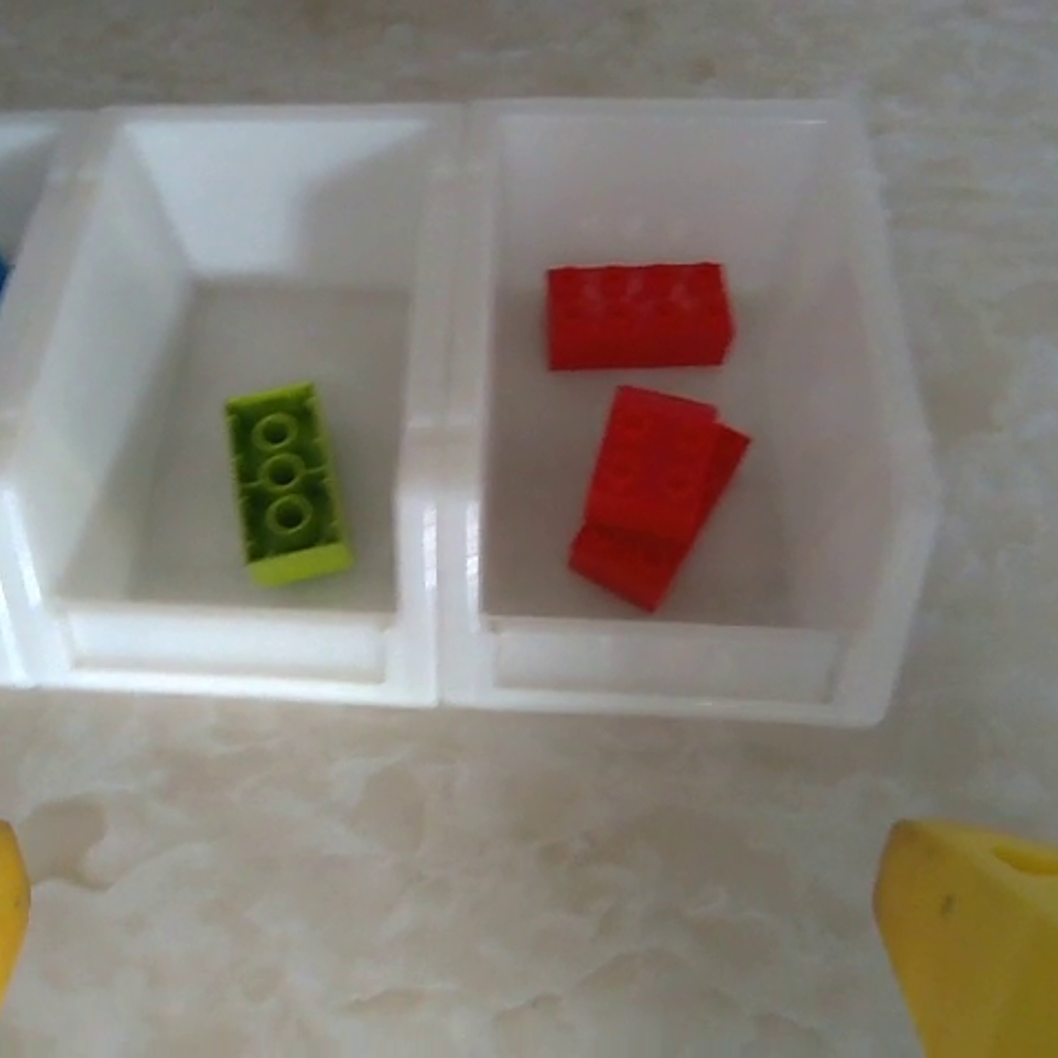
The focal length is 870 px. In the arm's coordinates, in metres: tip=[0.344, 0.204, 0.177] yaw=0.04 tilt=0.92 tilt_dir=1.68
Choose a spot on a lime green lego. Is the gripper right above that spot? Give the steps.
Lime green lego: pixel (287, 490)
Where the gripper would land: (504, 930)
Offset right in the picture ≈ -0.065 m
Offset up in the picture ≈ 0.130 m
Picture right, in the arm's axes = (cos(yaw), sin(yaw)) = (cos(0.04), sin(0.04)) = (0.999, 0.040)
Picture up, in the arm's axes = (-sin(yaw), cos(yaw)) = (-0.040, 0.999)
Move = offset right · picture right + offset up · picture up = -0.065 · (0.999, 0.040) + 0.130 · (-0.040, 0.999) = (-0.070, 0.127) m
Goal = tip + move = (0.344, 0.204) + (-0.070, 0.127) = (0.274, 0.331) m
Length of the move = √((-0.070)² + 0.127²) = 0.145 m
Lined up (within 0.02 m)? 0.145 ≥ 0.02, so no
